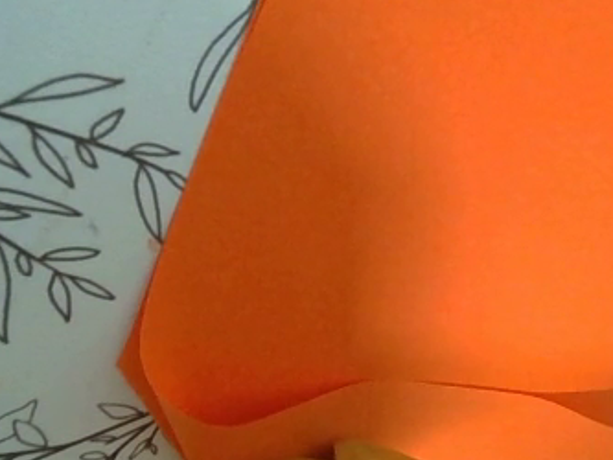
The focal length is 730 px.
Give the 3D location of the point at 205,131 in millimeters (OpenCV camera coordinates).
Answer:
(-9, -8, 61)

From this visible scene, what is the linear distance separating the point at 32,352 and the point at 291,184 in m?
0.027

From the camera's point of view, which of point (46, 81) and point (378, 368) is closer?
point (46, 81)

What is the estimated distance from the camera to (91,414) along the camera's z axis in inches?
2.75

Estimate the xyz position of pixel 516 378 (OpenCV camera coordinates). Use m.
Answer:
(0.030, 0.021, 0.104)

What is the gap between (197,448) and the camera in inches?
3.09

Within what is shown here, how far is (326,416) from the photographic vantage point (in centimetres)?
8.6

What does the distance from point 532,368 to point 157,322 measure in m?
0.060

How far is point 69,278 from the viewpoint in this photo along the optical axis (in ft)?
0.201

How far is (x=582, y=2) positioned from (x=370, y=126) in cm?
2.7

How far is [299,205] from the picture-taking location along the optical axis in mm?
69

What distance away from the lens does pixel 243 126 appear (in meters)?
0.063

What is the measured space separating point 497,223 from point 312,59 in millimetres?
35

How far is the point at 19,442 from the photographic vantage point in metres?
0.067

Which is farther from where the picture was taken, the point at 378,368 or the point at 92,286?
the point at 378,368

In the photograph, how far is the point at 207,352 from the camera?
73 mm

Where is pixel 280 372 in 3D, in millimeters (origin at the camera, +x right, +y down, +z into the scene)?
(-3, 15, 79)

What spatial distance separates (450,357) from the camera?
9.3 cm

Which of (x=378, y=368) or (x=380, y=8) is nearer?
(x=380, y=8)

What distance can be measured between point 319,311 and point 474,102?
0.027 metres
